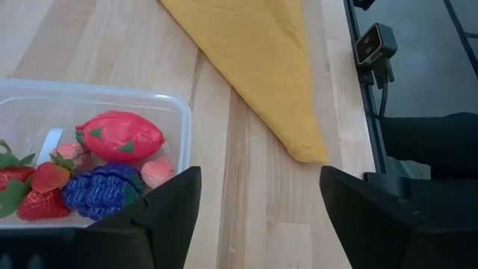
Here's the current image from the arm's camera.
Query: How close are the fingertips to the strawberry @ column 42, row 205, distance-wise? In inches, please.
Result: about 7.3 in
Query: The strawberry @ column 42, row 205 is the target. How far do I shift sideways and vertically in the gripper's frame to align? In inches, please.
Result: 6.5 in to the left and 2.4 in down
